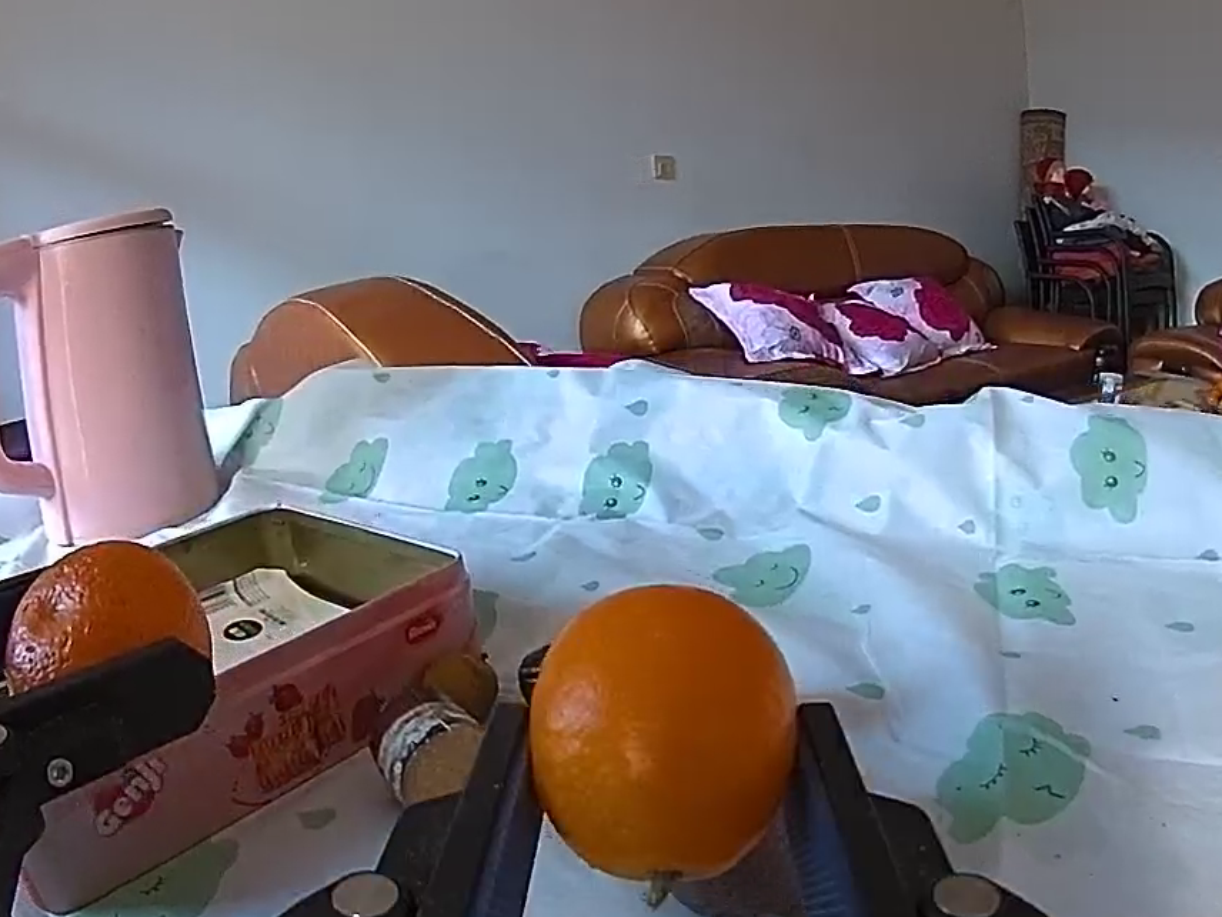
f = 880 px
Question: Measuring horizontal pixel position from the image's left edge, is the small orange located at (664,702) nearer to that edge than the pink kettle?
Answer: No.

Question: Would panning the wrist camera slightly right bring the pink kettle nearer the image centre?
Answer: No.

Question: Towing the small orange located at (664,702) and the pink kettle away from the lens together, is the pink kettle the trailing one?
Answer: No.

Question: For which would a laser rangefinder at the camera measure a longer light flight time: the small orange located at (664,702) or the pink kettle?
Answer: The pink kettle.

